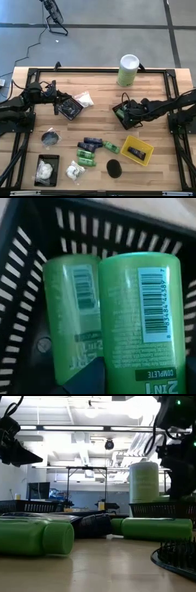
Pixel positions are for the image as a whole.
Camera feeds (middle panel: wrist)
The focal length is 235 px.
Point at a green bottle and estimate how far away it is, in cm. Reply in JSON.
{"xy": [141, 332], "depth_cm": 8.8}
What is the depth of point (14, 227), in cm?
11.3
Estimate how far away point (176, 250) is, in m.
0.133
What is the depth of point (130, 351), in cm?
8.8
